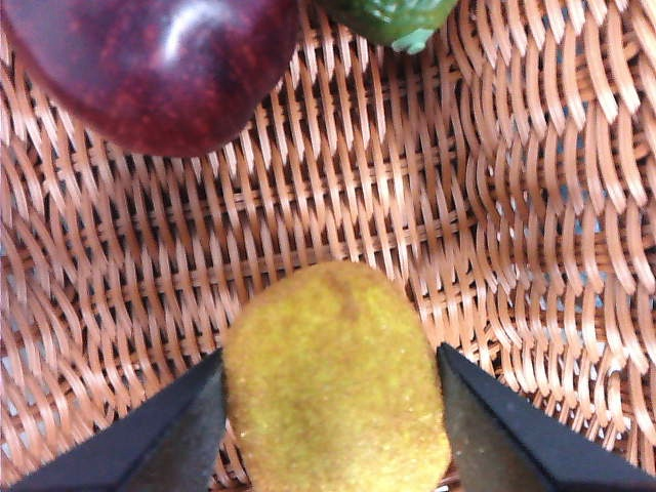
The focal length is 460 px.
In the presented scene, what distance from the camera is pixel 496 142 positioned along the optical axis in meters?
0.134

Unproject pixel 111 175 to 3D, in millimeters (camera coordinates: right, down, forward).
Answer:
(-70, -22, 146)

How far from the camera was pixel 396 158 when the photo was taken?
15.0 centimetres

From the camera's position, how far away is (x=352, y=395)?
10.2 centimetres

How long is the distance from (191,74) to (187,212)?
0.065 metres

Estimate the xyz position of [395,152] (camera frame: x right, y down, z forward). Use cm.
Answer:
(1.9, -3.0, 15.0)

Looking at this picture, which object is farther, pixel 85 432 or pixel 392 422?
pixel 85 432

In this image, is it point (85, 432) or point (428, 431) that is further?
point (85, 432)

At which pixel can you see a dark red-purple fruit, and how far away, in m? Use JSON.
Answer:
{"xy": [142, 60], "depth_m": 0.087}

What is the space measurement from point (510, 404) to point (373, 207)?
79mm

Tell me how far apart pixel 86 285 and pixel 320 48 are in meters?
0.106

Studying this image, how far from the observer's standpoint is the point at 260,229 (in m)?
0.152

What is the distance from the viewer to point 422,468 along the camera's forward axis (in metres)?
0.105

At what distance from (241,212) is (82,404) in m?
0.080

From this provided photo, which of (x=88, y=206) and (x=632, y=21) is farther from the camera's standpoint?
(x=88, y=206)

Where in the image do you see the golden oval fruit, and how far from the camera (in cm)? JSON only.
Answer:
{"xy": [334, 378], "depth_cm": 10.2}

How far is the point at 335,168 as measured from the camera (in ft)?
0.495

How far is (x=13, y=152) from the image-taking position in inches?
5.35

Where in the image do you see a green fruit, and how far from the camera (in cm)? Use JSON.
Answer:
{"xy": [395, 15], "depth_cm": 10.9}

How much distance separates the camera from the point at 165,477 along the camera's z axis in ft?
0.275
